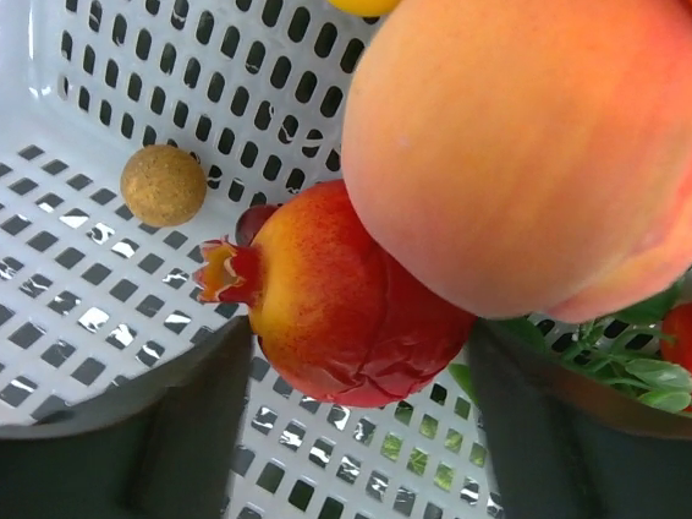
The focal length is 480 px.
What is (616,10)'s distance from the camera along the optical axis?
0.065 m

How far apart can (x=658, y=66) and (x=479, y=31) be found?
0.025 meters

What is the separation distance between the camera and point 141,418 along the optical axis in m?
0.078

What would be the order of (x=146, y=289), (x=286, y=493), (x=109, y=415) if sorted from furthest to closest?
(x=146, y=289) → (x=286, y=493) → (x=109, y=415)

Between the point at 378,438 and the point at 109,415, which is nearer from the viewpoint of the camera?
the point at 109,415

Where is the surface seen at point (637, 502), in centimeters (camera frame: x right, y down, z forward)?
(3.7, 3.1, 5.9)

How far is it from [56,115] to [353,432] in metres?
0.162

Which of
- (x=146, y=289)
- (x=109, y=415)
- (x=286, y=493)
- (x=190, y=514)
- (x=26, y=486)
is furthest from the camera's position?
(x=146, y=289)

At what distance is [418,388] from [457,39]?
0.282 ft

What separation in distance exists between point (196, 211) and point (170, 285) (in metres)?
0.029

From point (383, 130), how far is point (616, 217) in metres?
0.039

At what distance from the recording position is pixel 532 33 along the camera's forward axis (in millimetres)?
68

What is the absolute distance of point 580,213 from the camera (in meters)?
0.073

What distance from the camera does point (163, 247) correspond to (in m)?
0.174

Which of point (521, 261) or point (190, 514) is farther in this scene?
point (190, 514)

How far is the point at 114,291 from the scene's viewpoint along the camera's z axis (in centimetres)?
15.8

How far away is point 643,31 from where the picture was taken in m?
0.065

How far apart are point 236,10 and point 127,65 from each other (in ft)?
0.158

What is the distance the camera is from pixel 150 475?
81mm

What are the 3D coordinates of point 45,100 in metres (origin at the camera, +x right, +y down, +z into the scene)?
(-0.113, -0.060, 0.184)

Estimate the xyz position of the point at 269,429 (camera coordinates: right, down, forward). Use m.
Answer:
(-0.024, 0.052, 0.148)

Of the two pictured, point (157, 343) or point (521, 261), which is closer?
point (521, 261)

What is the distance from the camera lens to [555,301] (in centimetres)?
8.6
